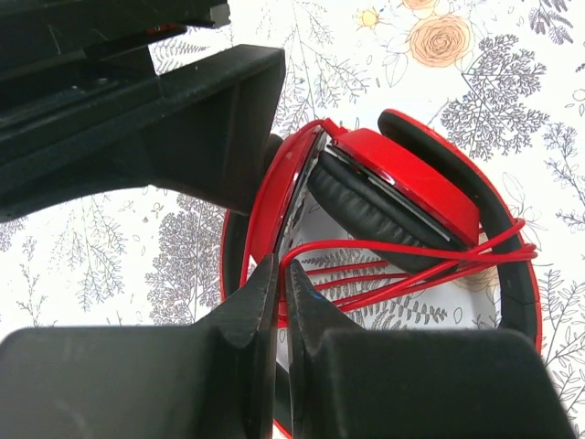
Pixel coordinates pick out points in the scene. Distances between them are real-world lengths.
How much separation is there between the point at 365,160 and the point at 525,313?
105 mm

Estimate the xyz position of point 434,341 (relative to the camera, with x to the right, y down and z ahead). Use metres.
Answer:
(0.014, 0.011, 0.033)

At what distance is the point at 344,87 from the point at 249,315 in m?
0.212

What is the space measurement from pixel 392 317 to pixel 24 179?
20.1 centimetres

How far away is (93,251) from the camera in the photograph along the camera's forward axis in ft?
0.944

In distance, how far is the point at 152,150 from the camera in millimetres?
108

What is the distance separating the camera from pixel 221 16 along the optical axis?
0.118 metres

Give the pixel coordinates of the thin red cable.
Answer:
(384, 274)

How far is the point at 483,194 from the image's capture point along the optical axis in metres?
0.161

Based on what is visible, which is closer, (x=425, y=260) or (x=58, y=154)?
(x=58, y=154)

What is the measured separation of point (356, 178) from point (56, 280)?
26.9cm

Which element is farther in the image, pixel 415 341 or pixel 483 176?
pixel 483 176

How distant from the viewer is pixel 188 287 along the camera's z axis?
26.0 centimetres

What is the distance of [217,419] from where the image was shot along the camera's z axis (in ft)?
0.156

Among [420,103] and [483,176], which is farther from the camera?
[420,103]

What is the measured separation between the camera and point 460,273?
158 millimetres

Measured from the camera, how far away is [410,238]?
0.147m

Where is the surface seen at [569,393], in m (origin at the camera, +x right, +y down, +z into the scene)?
(0.024, 0.015, 0.030)

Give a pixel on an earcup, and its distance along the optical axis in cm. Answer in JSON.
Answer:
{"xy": [402, 177], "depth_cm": 14.1}
